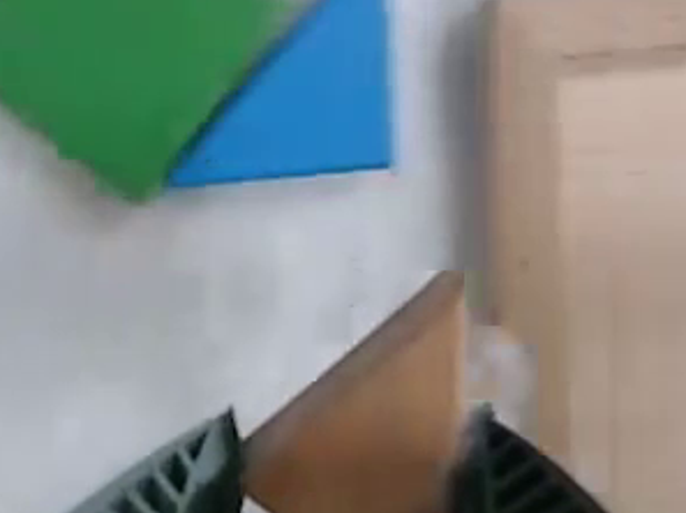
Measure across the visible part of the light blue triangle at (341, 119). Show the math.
Real size ≈ 2.4 cm
Edge pixels: (269, 55), (388, 161)
Size in the image = √((388 - 269)² + (161 - 55)²) = 159 px
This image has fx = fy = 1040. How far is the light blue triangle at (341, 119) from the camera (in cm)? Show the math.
Depth = focal length · real size / size in the image = 1040 · 2.4 / 159 = 15.7 cm
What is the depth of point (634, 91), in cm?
16.8
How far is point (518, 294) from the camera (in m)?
0.170
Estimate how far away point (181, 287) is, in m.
0.165
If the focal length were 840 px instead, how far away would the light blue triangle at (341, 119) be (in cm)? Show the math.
Depth = focal length · real size / size in the image = 840 · 2.4 / 159 = 12.7 cm
